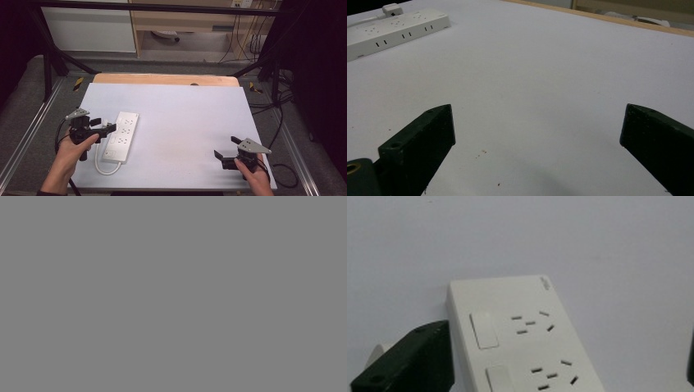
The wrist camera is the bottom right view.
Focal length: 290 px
What's the camera's distance to the strip at 537,377? [millimetres] Reply in plain English.
Relative to the camera, the strip at 537,377 sits at a depth of 189 mm.
What's the camera's distance to pixel 378,234? [millimetres] Reply in plain English.
Relative to the camera, pixel 378,234 sits at a depth of 277 mm.
What's the camera's distance to pixel 673,223? [millimetres] Reply in plain English.
Relative to the camera, pixel 673,223 sits at a depth of 442 mm.
What's the camera's distance to pixel 430,285? [millimetres] Reply in plain English.
Relative to the camera, pixel 430,285 sits at a depth of 252 mm.
What's the camera's distance to pixel 532,235? [millimetres] Reply in plain English.
Relative to the camera, pixel 532,235 sits at a depth of 332 mm.
What's the camera's distance to pixel 526,295? [millimetres] Reply in plain English.
Relative to the camera, pixel 526,295 sits at a depth of 235 mm.
depth of pixel 651,299
[millimetres] Reply in plain English.
Relative to the camera, pixel 651,299 sits at a depth of 309 mm.
Estimate how far from the lens pixel 353,344 is. [millimetres] Reply in plain English.
Pixel 353,344 appears at a camera distance of 202 mm.
